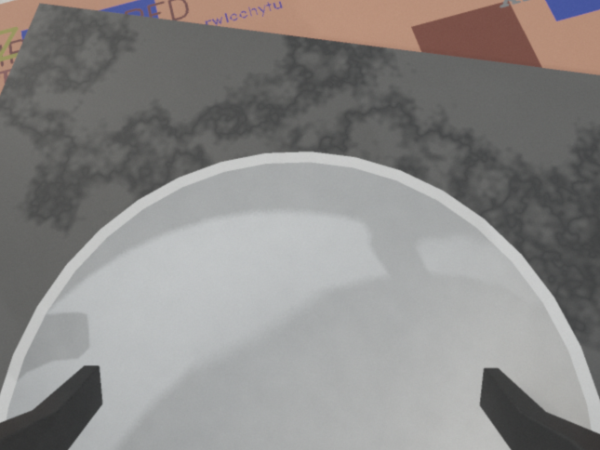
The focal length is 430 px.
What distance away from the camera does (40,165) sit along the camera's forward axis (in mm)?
173

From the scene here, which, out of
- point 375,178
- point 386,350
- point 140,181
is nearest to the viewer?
point 375,178

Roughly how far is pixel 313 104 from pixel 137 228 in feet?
0.291

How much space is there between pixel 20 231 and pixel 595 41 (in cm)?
23.9

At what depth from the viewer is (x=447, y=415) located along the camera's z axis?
0.421ft

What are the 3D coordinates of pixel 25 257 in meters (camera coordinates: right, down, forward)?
(-0.103, 0.012, 0.162)

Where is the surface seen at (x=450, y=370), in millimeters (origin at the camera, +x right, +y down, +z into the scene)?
(46, 45, 130)

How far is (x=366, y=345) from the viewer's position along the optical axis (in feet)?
0.462

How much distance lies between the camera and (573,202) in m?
0.154

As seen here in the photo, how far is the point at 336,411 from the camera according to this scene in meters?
0.136

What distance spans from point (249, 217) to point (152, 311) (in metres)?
0.043

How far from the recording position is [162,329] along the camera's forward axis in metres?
0.137

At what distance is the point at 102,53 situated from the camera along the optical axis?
18.6 cm

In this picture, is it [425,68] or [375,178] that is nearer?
[375,178]

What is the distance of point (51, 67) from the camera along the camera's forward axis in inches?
7.33

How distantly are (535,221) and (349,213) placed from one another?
0.073 metres

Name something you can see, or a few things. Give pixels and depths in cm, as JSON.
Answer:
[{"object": "bowl", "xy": [298, 327], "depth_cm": 14.4}]

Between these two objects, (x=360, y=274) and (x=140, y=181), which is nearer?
(x=360, y=274)
